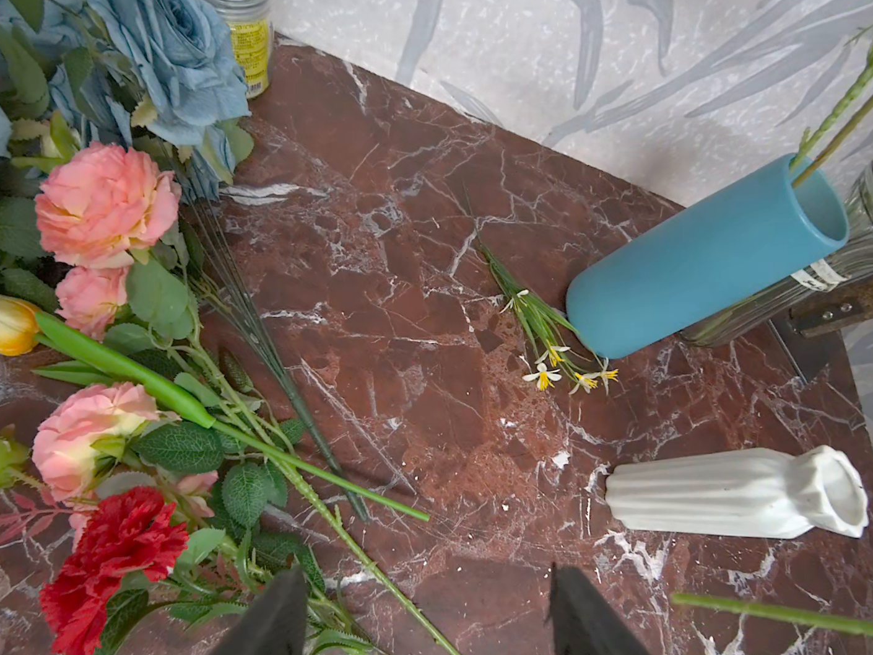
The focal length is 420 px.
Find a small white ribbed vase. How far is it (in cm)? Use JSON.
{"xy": [760, 491], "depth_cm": 29.0}
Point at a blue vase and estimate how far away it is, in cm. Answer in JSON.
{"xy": [763, 228], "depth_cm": 29.4}
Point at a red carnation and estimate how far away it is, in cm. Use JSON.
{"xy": [132, 538], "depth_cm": 20.1}
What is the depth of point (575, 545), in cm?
39.0
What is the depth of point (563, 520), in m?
0.393
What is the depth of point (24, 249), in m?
0.261
